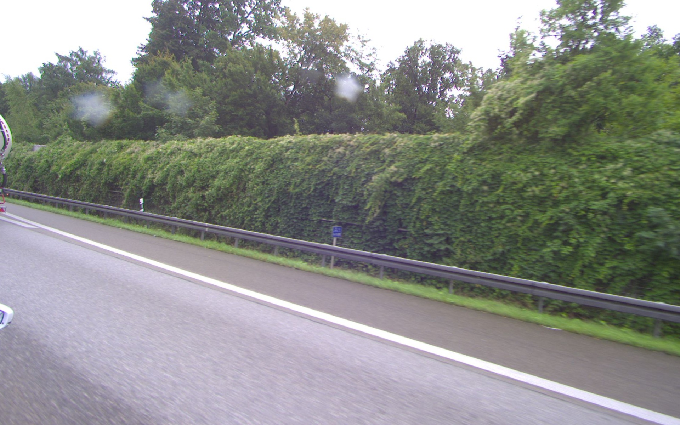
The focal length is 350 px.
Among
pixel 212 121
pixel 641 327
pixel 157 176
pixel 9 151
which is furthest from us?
pixel 212 121

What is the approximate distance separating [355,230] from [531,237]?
18.3 feet

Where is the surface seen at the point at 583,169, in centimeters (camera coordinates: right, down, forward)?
(611, -129, 883)

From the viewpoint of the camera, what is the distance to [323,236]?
519 inches

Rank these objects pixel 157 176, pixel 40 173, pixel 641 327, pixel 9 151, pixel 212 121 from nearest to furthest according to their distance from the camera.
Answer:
pixel 641 327 < pixel 9 151 < pixel 157 176 < pixel 212 121 < pixel 40 173

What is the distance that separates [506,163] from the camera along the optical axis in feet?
31.8

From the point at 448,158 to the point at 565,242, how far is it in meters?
3.84

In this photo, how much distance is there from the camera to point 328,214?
13.0 metres

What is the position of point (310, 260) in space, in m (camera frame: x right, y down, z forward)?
(-1.20, 1.43, 13.34)

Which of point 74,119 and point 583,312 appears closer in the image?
point 583,312

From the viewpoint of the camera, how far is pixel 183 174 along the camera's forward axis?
1688cm

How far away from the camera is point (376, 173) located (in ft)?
38.4

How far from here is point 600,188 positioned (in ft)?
27.8

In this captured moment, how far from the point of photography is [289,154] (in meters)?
13.8

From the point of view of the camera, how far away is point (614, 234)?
8355 mm

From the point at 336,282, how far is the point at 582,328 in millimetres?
5302

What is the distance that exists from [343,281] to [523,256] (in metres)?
4.94

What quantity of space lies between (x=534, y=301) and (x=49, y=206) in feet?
87.9

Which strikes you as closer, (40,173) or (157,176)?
(157,176)

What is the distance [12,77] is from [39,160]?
40.9ft

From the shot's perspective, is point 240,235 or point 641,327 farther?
point 240,235

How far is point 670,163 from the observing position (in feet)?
26.1

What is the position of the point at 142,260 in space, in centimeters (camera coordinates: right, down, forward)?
(-471, 88, 828)
